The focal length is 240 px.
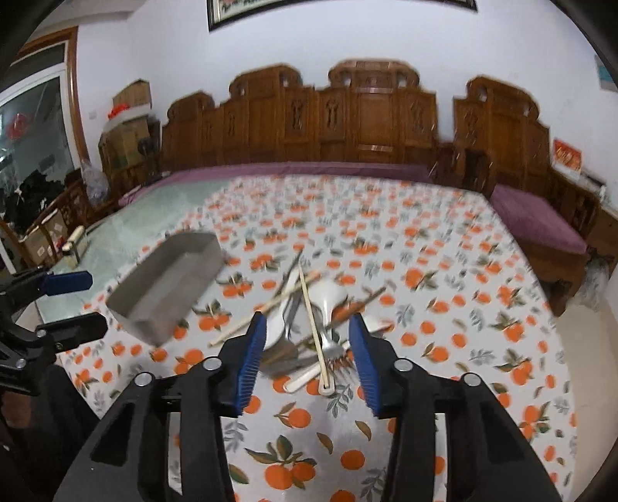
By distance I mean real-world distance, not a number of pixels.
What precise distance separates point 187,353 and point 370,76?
1.462 meters

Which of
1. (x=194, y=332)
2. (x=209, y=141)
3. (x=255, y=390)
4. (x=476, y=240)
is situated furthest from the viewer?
(x=209, y=141)

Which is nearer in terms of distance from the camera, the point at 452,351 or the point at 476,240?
the point at 452,351

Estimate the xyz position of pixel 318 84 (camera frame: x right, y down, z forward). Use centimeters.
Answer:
(6.3, -106.4, 115.2)

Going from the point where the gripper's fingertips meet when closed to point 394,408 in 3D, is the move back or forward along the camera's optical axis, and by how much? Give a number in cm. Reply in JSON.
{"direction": "back", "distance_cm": 6.8}

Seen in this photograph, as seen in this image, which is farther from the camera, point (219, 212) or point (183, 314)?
point (219, 212)

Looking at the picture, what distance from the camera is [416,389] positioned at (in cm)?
6.2

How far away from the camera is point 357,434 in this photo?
174 mm

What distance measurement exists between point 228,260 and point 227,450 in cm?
31.5

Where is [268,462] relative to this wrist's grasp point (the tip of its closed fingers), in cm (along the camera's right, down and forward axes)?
(-3.6, 14.6, 2.7)

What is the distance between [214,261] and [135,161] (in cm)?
190.9

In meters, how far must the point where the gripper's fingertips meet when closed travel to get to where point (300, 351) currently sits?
0.146

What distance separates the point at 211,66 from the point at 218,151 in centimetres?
71.1

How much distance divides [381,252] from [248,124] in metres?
1.414

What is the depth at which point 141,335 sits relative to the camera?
0.254m

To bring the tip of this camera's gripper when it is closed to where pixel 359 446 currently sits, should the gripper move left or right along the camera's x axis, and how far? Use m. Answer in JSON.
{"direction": "right", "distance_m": 0.046}

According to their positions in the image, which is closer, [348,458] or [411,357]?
[348,458]

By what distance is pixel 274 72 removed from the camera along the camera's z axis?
1146mm

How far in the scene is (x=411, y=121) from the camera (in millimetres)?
1049

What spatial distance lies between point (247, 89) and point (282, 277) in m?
1.520

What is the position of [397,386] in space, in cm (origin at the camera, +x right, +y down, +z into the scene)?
(3.0, 4.2, 6.8)

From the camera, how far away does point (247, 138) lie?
1.402 meters

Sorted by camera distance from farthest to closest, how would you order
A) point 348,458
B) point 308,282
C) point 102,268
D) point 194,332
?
1. point 102,268
2. point 308,282
3. point 194,332
4. point 348,458

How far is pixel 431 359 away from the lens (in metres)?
0.226

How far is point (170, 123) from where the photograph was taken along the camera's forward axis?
154.5cm

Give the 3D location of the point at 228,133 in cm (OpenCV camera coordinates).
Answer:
(-55.7, -89.0, 143.4)

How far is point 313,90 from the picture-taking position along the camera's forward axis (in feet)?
3.783
